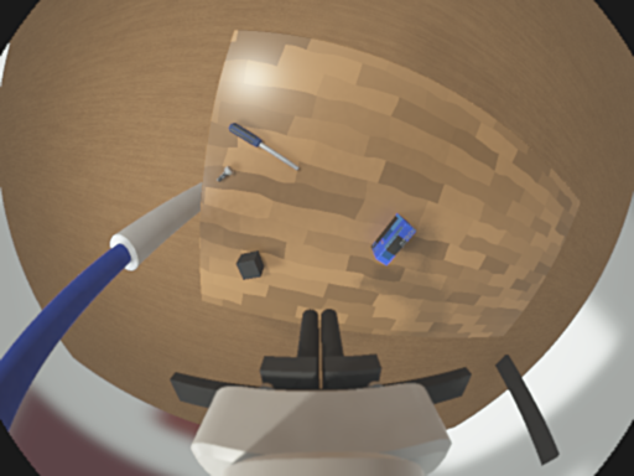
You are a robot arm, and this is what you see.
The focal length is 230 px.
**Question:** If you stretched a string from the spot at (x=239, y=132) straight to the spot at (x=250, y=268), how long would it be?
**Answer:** 21.7 cm

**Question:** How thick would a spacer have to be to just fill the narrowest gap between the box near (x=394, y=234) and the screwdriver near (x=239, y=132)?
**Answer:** 17.4 cm

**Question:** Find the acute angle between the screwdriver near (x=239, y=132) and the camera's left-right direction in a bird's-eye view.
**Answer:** 36°

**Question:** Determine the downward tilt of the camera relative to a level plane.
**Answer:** 64°

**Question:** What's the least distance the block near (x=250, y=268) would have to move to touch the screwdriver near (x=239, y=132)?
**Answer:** 15.6 cm

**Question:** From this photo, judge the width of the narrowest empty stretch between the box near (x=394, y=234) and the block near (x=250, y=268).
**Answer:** 19.4 cm

